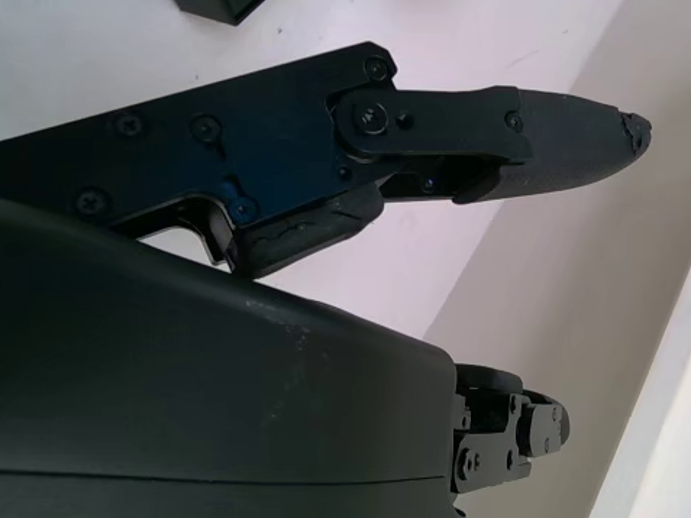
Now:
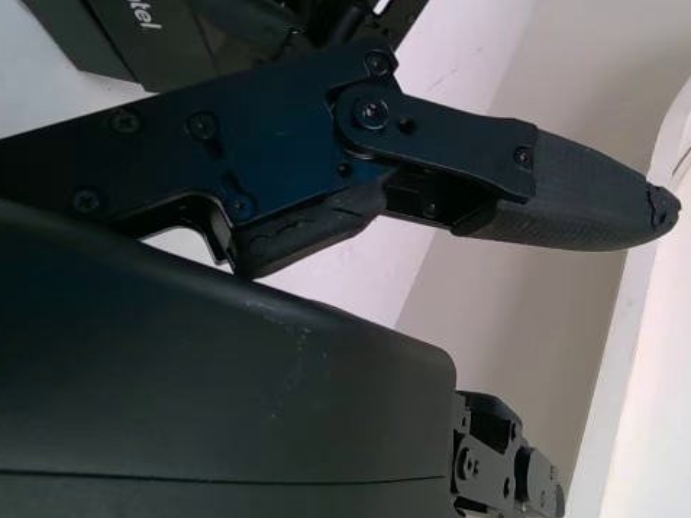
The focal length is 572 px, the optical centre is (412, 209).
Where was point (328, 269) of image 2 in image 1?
[388, 233]
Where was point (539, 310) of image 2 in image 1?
[594, 304]
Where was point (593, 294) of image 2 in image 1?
[652, 295]
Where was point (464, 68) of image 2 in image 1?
[548, 48]
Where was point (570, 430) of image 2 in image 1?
[609, 428]
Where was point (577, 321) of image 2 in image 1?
[631, 320]
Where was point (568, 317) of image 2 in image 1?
[623, 315]
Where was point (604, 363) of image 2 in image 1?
[655, 366]
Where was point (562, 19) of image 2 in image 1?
[657, 7]
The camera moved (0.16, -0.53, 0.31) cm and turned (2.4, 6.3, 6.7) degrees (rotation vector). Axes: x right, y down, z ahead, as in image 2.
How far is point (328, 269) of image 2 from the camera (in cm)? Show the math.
In image 1: (388, 233)
Lens distortion: small
Corrected for the turn = (388, 233) rotated by (-2.4, -6.3, -6.7) degrees = (329, 264)
Parallax in y = 264 - 269 = -5 px, too small to triangulate
Estimated depth ~ 54.8 cm
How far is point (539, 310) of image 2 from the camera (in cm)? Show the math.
In image 1: (594, 304)
Lens distortion: small
Corrected for the turn = (594, 304) rotated by (-2.4, -6.3, -6.7) degrees = (539, 308)
Parallax in y = 308 - 310 = -2 px, too small to triangulate
Estimated depth ~ 110.6 cm
